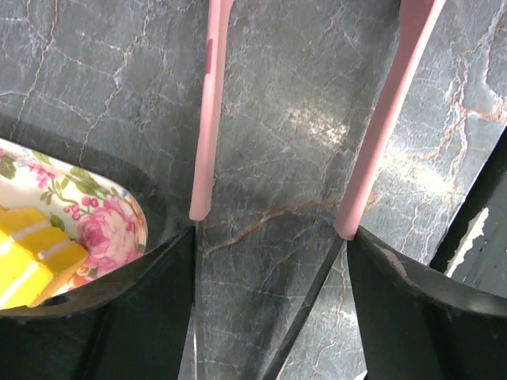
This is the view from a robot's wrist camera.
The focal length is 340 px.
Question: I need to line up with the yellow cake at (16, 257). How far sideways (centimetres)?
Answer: It's 9.1 centimetres left.

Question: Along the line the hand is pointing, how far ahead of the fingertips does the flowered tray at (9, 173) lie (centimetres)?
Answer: Around 1.7 centimetres forward.

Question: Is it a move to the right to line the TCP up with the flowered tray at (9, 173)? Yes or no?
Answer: No

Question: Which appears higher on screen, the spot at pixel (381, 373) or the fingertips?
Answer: The fingertips are higher in the picture.

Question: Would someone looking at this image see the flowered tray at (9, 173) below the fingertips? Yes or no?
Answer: No.

